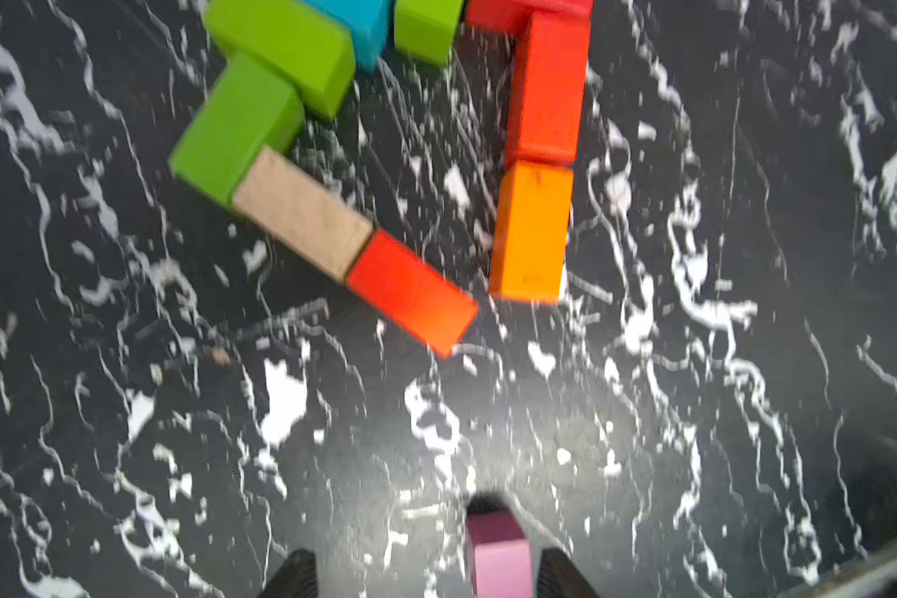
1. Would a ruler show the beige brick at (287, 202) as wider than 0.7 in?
Yes
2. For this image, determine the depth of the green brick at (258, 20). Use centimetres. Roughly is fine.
18
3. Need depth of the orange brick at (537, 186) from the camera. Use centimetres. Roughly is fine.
20
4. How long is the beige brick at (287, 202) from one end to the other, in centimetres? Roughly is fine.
6
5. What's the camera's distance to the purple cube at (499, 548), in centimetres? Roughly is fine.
21
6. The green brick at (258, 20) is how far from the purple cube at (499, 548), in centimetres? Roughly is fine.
25
